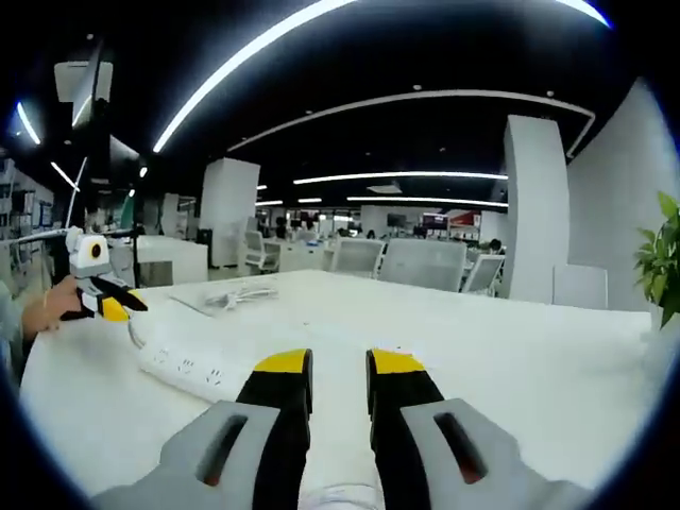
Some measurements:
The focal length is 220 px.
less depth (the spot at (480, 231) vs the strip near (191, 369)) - the strip near (191, 369)
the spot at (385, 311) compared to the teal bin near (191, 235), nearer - not in the image
